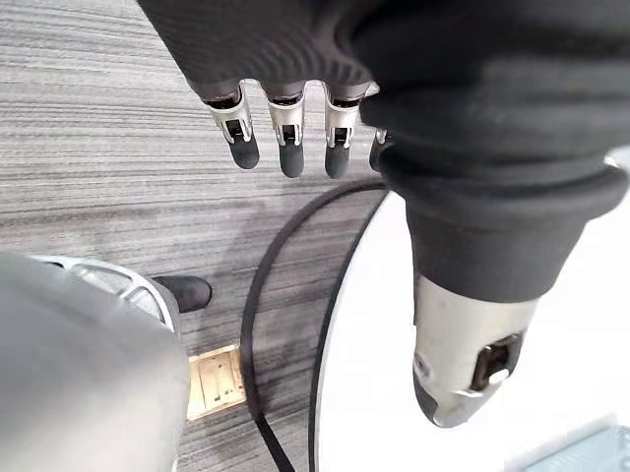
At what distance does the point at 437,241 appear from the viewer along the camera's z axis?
65 millimetres

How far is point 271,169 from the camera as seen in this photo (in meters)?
0.598

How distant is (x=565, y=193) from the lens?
53 mm

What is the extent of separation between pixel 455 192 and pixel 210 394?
1.968 feet

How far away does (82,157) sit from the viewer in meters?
0.487

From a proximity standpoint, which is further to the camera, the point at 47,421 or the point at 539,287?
the point at 47,421

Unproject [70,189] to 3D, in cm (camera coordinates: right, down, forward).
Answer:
(-40.5, -9.0, 47.8)

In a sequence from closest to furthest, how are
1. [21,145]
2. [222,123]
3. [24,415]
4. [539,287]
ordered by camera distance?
[539,287] → [24,415] → [222,123] → [21,145]

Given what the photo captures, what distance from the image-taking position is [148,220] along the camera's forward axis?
1.686 ft

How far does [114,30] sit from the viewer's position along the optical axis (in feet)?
1.693

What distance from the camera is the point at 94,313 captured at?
0.170 metres

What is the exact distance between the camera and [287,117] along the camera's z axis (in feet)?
0.512

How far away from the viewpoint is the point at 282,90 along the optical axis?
0.415 feet

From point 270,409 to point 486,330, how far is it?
1.949 ft

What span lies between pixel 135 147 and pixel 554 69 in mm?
610

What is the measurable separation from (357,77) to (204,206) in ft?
1.670

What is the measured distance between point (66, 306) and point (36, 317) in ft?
0.066

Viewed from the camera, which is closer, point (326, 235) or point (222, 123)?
point (222, 123)

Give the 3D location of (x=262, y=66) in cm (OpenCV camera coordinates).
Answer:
(-1.8, -5.2, 8.7)

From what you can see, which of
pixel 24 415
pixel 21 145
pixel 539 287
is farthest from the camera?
pixel 21 145

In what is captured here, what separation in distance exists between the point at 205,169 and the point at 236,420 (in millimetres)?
465

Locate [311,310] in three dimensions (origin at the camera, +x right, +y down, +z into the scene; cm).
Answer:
(-2.4, 13.3, 61.0)
